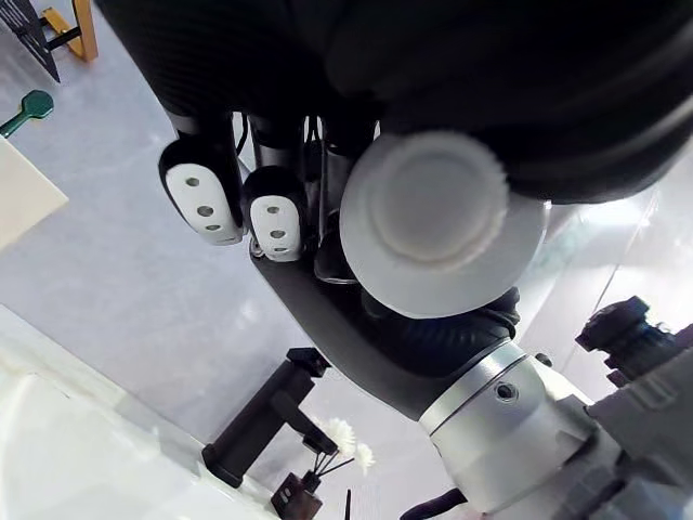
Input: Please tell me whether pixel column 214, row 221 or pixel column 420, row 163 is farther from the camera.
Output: pixel column 214, row 221
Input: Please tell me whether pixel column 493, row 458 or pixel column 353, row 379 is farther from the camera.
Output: pixel column 353, row 379
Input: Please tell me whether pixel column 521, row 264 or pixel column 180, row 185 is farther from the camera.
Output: pixel column 180, row 185
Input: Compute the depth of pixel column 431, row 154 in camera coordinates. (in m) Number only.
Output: 0.064
